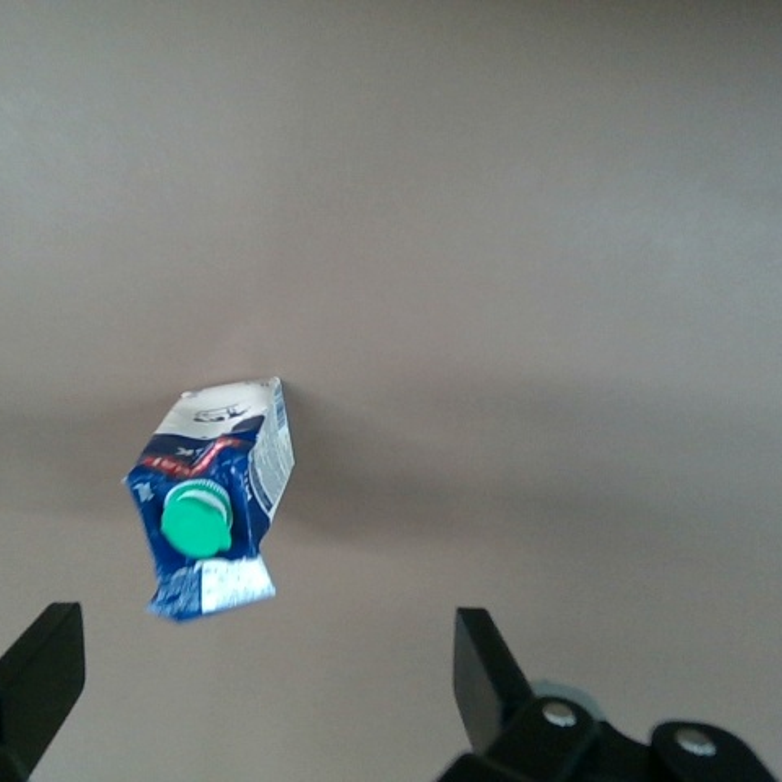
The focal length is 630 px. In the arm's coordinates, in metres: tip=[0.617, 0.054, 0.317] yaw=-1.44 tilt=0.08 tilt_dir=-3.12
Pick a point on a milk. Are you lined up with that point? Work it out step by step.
Milk: at (214, 496)
Going straight down, the gripper lands at: (301, 392)
Gap right in the picture ≈ -0.037 m
Gap up in the picture ≈ -0.013 m
Picture right, in the arm's axes = (cos(yaw), sin(yaw)) = (cos(-1.44), sin(-1.44)) = (0.130, -0.991)
Picture up, in the arm's axes = (-sin(yaw), cos(yaw)) = (0.991, 0.130)
Move = gap right × picture right + gap up × picture up = -0.037 × (0.130, -0.991) + (-0.013) × (0.991, 0.130) = (-0.018, 0.035) m
Goal = tip + move = (0.617, 0.054) + (-0.018, 0.035) = (0.599, 0.089) m
Length of the move = √((-0.018)² + 0.035²) = 0.039 m
Lined up (within 0.02 m)? 0.039 ≥ 0.02, so no
